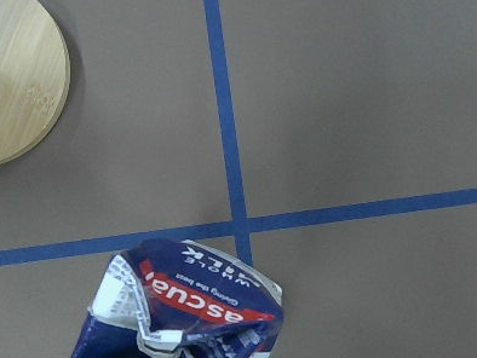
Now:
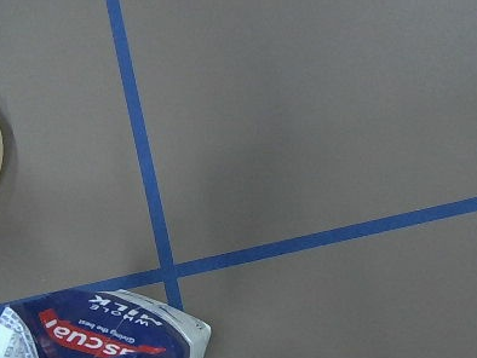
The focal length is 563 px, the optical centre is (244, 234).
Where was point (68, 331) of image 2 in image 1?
[166, 286]
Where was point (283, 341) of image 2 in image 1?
[358, 311]
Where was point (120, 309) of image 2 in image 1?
[216, 265]
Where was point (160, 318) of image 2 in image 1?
[255, 279]
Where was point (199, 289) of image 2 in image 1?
[271, 247]
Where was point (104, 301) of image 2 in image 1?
[198, 255]
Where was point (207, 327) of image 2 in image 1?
[279, 288]
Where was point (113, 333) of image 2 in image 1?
[214, 292]
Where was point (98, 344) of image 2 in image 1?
[200, 303]
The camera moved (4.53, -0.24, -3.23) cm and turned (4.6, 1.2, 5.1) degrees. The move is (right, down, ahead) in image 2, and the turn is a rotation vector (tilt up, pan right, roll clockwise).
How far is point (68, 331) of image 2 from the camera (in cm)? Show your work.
Match in image 1: (166, 286)
Lens distortion: small
With the camera's turn undone = (166, 286) rotated by (-4.6, -1.2, -5.1) degrees = (160, 340)
Disparity in x = 160 - 68 = 92 px
Pixels from centre = 160 - 244 = -84 px
Depth = (focal length * move right - pixels from centre * move ahead) / disparity = (563 * 4.53 - (-84) * (-3.23)) / 92 = (2550.39 - 271.32) / 92 = 2279.07 / 92 = 24.8 cm
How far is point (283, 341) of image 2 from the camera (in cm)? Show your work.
Match in image 1: (358, 311)
Lens distortion: small
With the camera's turn undone = (358, 311) rotated by (-4.6, -1.2, -5.1) degrees = (356, 347)
Disparity in x = 356 - 283 = 73 px
Pixels from centre = 356 - 244 = 112 px
Depth = (focal length * move right - pixels from centre * move ahead) / disparity = (563 * 4.53 - 112 * (-3.23)) / 73 = (2550.39 - (-361.76)) / 73 = 2912.15 / 73 = 39.9 cm
